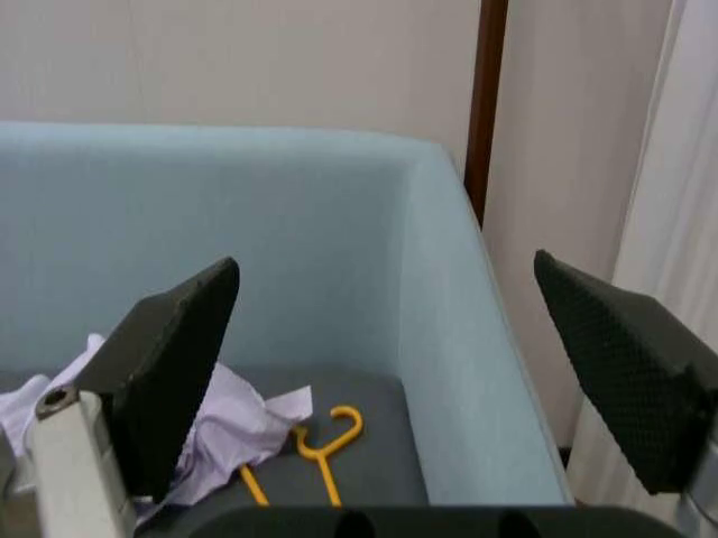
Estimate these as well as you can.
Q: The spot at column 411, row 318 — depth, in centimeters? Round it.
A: about 66cm
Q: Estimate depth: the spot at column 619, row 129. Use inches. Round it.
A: about 33in
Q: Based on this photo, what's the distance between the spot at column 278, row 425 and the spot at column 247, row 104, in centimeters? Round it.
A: about 54cm
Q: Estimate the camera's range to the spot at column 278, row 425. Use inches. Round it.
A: about 21in
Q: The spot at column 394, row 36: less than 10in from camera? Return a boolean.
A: false
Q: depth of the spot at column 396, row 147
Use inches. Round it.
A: about 29in
